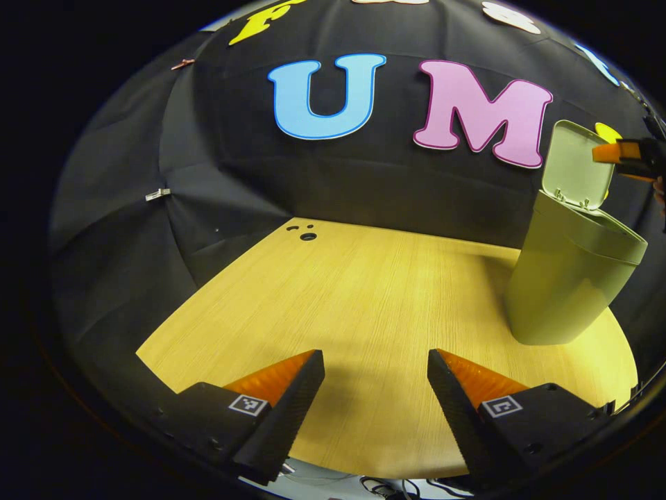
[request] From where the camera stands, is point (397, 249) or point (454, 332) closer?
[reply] Point (454, 332)
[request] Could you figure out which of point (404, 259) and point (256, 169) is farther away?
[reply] Point (256, 169)
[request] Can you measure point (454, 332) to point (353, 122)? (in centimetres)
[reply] ~58.6 centimeters
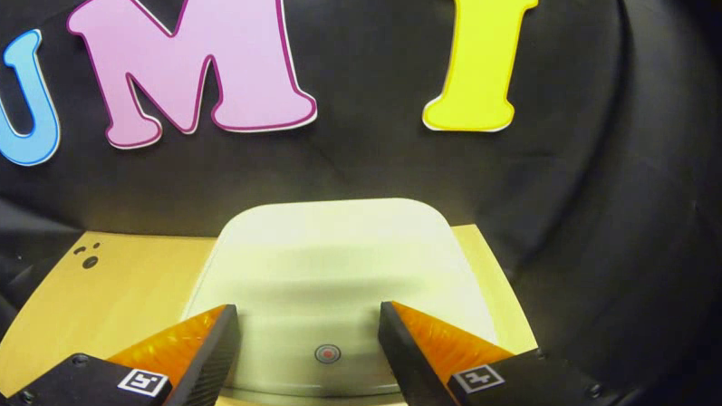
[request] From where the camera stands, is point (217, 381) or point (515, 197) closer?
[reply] Point (217, 381)
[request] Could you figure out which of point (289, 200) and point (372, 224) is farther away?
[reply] Point (289, 200)
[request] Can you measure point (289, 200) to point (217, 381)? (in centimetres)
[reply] ~41.2 centimeters
